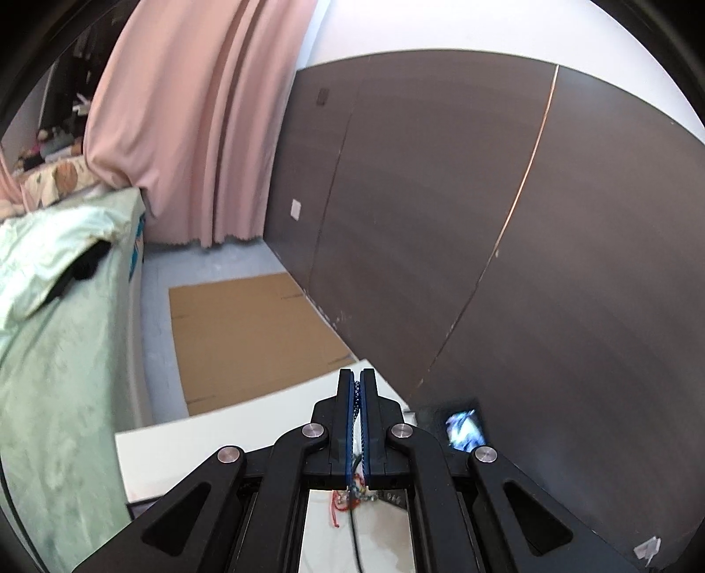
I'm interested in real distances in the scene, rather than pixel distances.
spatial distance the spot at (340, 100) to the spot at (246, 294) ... 101.3 centimetres
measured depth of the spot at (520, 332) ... 57.2 centimetres
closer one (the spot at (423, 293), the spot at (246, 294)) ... the spot at (423, 293)
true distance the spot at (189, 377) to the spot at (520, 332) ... 103.6 centimetres
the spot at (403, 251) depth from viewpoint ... 83.2 centimetres
